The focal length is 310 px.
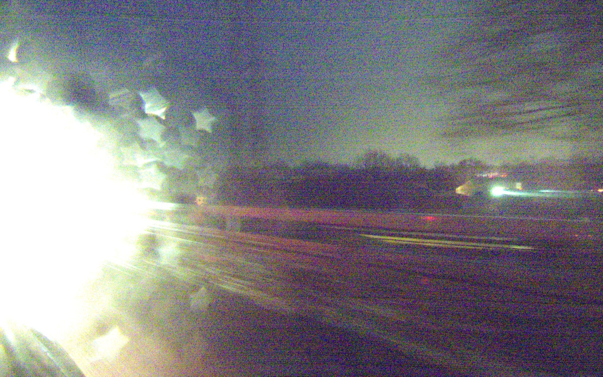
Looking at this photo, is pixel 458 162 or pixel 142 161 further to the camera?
pixel 142 161

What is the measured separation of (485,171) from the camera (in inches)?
288

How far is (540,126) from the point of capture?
9660 millimetres

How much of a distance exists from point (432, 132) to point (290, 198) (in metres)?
63.0

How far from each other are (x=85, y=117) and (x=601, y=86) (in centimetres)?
4096

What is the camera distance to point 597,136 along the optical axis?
7.65 meters

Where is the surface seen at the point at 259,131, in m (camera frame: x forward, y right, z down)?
(19.99, -2.40, -3.46)

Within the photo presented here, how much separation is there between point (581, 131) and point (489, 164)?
3.36 m

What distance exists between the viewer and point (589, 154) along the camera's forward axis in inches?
333

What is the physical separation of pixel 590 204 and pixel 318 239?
33.7ft

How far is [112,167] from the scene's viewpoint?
99.1 ft

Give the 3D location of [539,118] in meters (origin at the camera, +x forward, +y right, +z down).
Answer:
(7.80, 6.05, -1.66)

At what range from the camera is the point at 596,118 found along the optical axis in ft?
24.0

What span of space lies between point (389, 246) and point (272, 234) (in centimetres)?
639

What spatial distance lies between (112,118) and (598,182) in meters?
35.7

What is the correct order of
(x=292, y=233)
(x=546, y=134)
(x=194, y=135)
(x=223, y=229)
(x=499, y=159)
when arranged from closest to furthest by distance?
(x=194, y=135), (x=499, y=159), (x=546, y=134), (x=292, y=233), (x=223, y=229)

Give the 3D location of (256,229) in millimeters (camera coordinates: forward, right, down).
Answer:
(17835, -2288, 2303)

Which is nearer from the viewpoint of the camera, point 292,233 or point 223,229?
point 292,233

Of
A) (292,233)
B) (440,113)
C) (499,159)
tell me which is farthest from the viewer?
(292,233)

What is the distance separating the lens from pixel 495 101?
6997mm

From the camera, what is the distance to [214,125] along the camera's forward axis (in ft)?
9.13

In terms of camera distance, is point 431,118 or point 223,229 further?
point 223,229

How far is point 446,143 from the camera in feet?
31.1
